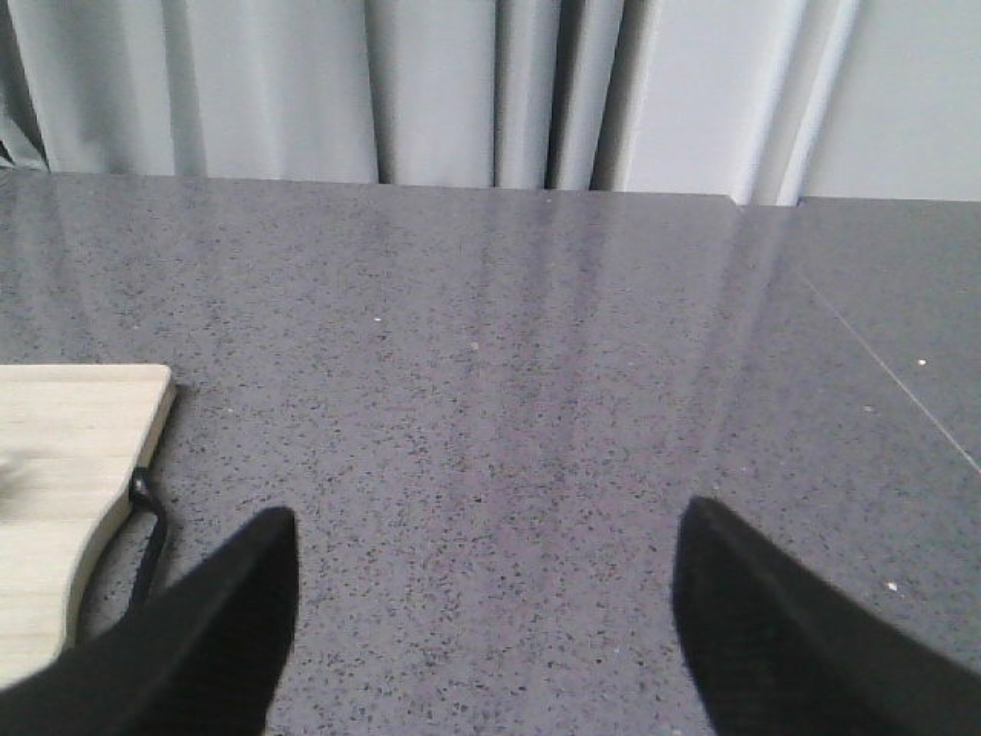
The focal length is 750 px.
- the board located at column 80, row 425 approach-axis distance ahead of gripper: 24.9cm
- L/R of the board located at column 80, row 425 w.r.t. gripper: left
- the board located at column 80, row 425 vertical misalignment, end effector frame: 9.8cm down
